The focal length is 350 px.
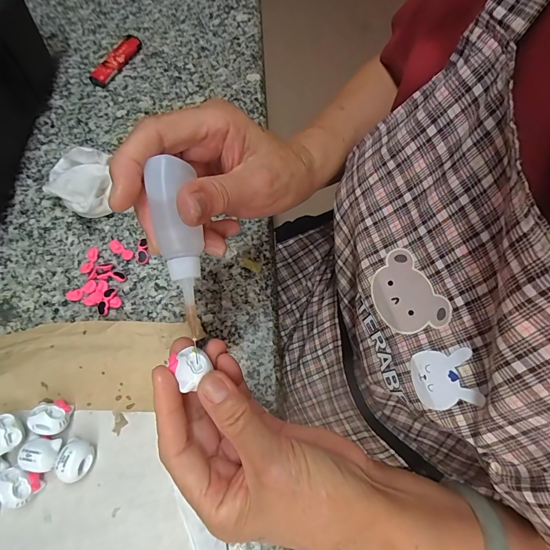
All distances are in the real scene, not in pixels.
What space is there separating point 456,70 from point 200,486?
251 millimetres

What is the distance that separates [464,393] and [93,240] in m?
0.305

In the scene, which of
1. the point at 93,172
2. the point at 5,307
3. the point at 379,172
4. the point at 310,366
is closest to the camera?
the point at 379,172

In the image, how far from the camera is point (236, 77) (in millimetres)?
402

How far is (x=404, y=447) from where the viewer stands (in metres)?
0.333

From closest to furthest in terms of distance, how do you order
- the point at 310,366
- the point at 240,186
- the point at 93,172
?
the point at 240,186 < the point at 93,172 < the point at 310,366

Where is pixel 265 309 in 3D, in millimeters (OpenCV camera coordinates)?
(-8, 29, 296)

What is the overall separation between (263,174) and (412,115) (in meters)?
0.095

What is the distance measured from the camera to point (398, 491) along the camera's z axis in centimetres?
18.8

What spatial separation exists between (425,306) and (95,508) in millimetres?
252

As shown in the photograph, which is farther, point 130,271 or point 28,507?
point 130,271

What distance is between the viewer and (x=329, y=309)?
0.380m

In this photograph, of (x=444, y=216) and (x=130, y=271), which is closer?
(x=444, y=216)

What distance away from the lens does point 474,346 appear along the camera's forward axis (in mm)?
186

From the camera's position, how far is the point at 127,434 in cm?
24.9

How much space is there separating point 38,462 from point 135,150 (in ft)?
0.693

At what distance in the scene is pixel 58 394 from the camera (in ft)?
0.838

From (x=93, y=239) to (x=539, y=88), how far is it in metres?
0.319

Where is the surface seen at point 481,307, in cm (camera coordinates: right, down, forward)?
(10.4, 1.7, 18.4)

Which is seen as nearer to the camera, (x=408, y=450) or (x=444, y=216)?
(x=444, y=216)

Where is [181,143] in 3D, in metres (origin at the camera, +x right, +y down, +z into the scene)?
(-0.049, -0.067, 0.183)

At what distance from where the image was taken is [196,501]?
171 millimetres

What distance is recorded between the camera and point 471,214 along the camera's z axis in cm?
18.8
